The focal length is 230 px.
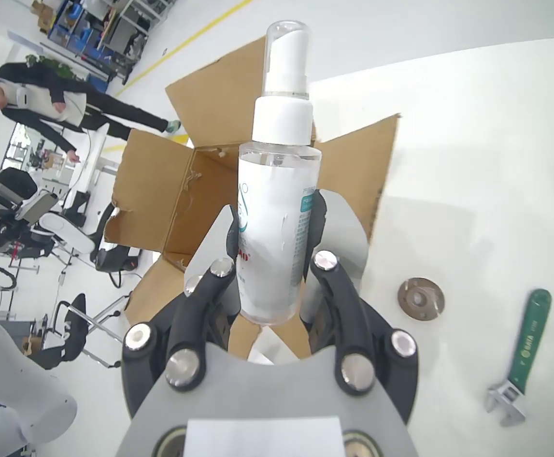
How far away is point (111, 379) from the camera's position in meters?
2.16

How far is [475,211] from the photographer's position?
0.959ft

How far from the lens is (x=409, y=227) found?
13.42 inches

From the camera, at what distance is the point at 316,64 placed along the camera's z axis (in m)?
1.34

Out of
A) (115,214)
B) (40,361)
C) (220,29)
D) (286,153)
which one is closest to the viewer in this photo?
(286,153)

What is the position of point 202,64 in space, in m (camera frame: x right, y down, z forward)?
(-0.820, -1.751, 2.324)

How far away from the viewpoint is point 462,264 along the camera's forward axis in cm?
29.3

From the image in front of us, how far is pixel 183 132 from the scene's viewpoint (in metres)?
2.27

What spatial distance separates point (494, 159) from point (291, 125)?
0.34m

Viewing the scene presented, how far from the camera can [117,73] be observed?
4.59m

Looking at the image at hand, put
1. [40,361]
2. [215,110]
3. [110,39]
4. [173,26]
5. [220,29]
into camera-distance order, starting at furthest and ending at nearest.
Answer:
[110,39] > [173,26] > [220,29] > [40,361] > [215,110]

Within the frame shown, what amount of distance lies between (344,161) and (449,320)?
248mm

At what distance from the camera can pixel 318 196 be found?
0.11 meters

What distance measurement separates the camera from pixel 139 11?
3882mm

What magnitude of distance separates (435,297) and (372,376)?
1.008ft

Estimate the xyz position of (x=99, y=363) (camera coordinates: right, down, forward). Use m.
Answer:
(-1.848, 1.408, 2.383)

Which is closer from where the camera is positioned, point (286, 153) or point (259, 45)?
point (286, 153)

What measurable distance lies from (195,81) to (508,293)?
514 mm

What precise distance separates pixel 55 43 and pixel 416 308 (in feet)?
25.56

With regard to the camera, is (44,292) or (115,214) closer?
(115,214)

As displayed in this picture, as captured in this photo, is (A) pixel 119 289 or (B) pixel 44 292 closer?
(A) pixel 119 289

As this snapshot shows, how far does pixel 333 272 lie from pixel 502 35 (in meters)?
1.34

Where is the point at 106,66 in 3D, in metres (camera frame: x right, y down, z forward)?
(-3.659, -3.449, 4.477)
